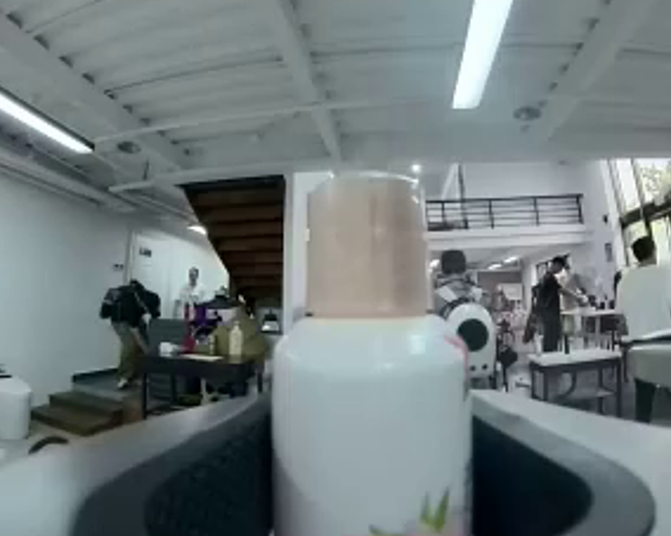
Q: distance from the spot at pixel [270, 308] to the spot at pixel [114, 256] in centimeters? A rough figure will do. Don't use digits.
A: Two hundred fifty-four centimetres.
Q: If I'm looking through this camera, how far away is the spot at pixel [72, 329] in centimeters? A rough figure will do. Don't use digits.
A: Four hundred fourteen centimetres.
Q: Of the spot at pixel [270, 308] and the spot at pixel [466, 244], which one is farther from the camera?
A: The spot at pixel [466, 244].
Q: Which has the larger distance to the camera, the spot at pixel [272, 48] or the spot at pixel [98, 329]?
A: The spot at pixel [98, 329].
